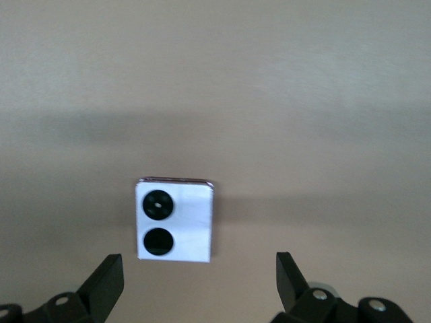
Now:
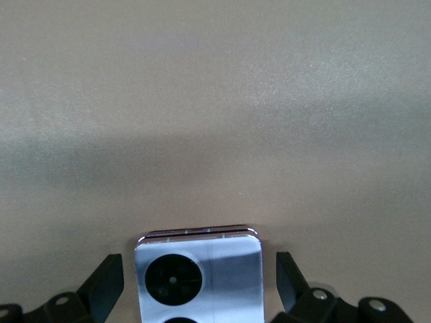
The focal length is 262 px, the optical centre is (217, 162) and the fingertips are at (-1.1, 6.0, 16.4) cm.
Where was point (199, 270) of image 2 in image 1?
[174, 202]
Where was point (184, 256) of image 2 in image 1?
[166, 192]
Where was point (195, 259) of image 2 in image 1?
[172, 195]
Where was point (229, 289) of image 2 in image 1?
[190, 215]
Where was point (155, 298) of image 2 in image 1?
[147, 214]
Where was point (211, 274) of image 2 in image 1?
[181, 205]
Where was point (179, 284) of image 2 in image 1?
[161, 208]
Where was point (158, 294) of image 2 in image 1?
[148, 212]
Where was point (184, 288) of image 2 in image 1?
[164, 210]
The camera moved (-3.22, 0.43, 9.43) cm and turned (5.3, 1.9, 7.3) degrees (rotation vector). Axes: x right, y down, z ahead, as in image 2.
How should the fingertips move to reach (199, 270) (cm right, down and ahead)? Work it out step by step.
Match in image 1: (174, 202)
Lens distortion: small
Corrected for the turn = (174, 202) rotated by (-5.3, -1.9, -7.3) degrees = (171, 233)
Disparity in y = 233 - 270 = -37 px
Pixels from centre = 233 - 162 = 71 px
Depth = (focal length * move down - pixels from centre * move ahead) / disparity = (262 * 0.43 - 71 * 9.43) / (-37) = (112.66 - 669.53) / (-37) = -556.87 / (-37) = 15.1 cm
Right of the camera = (x - centre x) * depth / focal length = (199 - 217) * 15.1 / 262 = -1.0 cm
Down from the camera = (y - centre y) * depth / focal length = (270 - 162) * 15.1 / 262 = 6.2 cm
Offset = (right, down, depth) - fingertips = (-1.0, 6.2, 15.1) - (-1.1, 6.0, 16.4) = (0.1, 0.2, -1.3) cm
Between the fingers? yes
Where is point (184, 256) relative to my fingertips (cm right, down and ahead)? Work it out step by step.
Match in image 1: (166, 192)
Lens distortion: small
Corrected for the turn = (166, 192) rotated by (-5.3, -1.9, -7.3) degrees = (162, 224)
Disparity in y = 224 - 256 = -32 px
Pixels from centre = 224 - 162 = 62 px
Depth = (focal length * move down - pixels from centre * move ahead) / disparity = (262 * 0.43 - 62 * 9.43) / (-32) = (112.66 - 584.66) / (-32) = -472 / (-32) = 14.8 cm
Right of the camera = (x - centre x) * depth / focal length = (184 - 217) * 14.8 / 262 = -1.9 cm
Down from the camera = (y - centre y) * depth / focal length = (256 - 162) * 14.8 / 262 = 5.3 cm
Offset = (right, down, depth) - fingertips = (-1.9, 5.3, 14.8) - (-1.1, 6.0, 16.4) = (-0.8, -0.7, -1.6) cm
Between the fingers? yes
